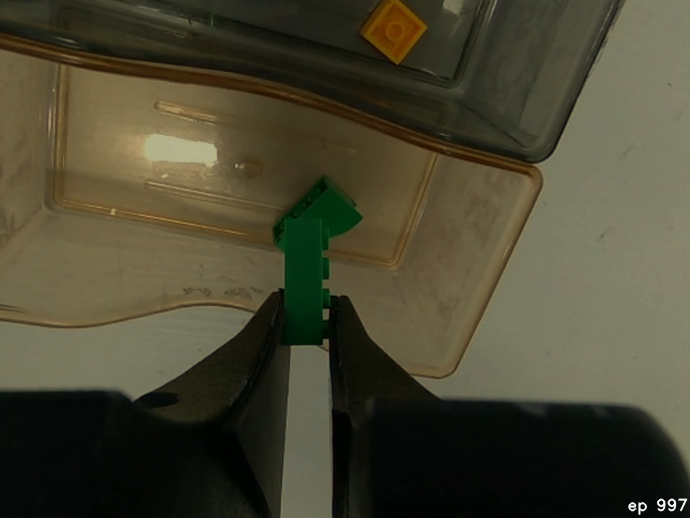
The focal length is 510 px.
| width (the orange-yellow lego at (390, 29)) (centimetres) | 1.8 |
